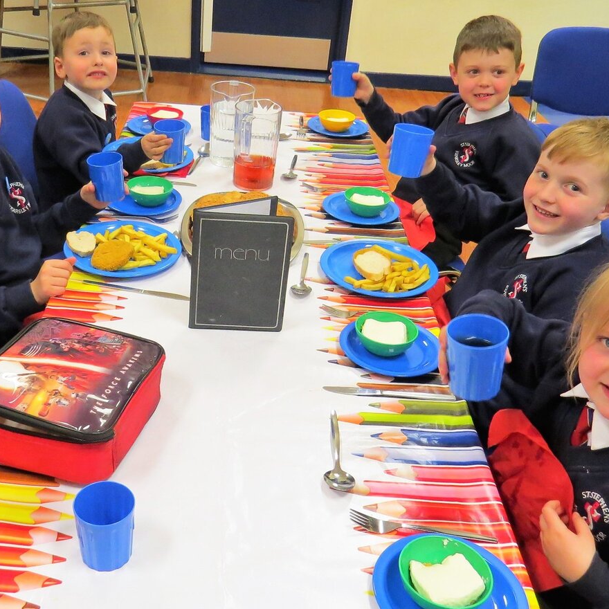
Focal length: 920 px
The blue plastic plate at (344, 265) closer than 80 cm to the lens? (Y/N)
N.
